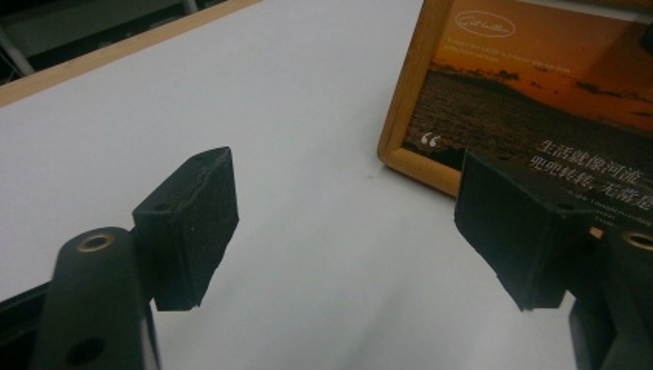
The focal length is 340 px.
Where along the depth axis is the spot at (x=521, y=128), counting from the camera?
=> 178 millimeters
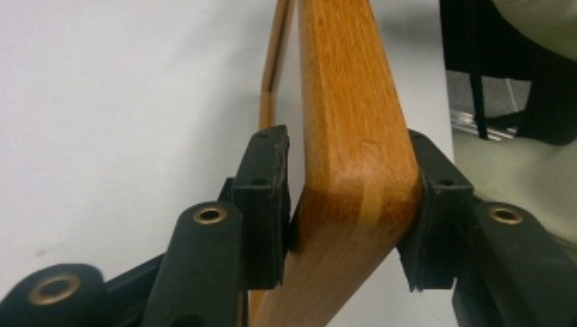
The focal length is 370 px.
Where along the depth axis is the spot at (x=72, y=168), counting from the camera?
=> 206 millimeters
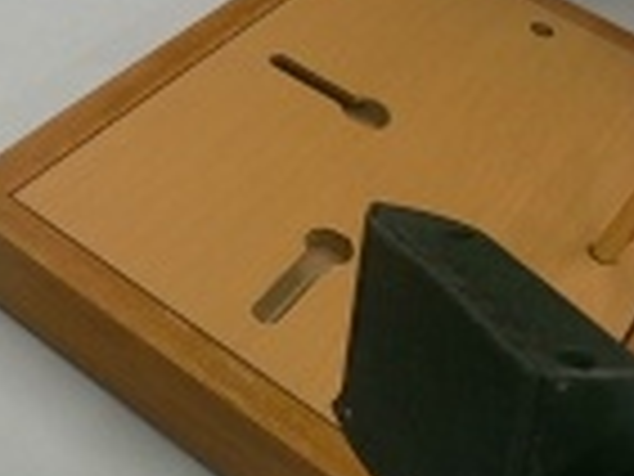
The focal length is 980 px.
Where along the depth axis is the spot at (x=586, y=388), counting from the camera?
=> 83 millimeters
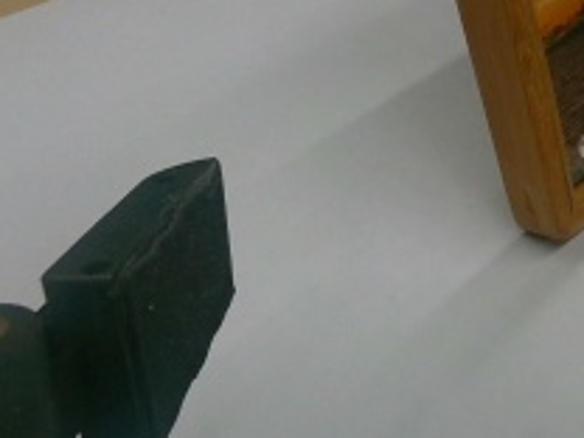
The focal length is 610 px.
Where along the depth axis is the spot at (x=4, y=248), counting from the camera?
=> 242 millimeters
